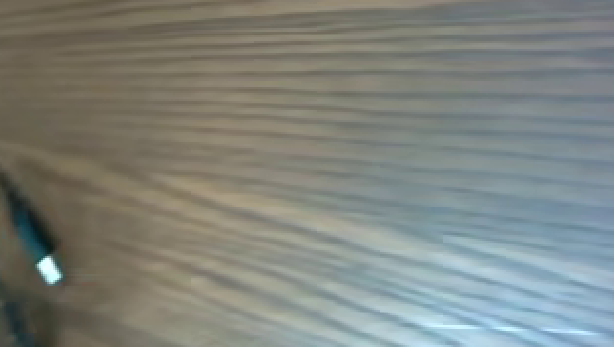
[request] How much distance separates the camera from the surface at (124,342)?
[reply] Somewhere near 27.8 cm.
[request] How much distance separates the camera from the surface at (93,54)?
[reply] Somewhere near 33.7 cm.
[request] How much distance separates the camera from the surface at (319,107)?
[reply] Somewhere near 29.3 cm.
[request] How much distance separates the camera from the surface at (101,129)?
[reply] Somewhere near 31.9 cm.
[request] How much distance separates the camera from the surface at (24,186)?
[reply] Somewhere near 31.9 cm.
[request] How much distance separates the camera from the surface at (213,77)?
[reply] Somewhere near 31.2 cm.
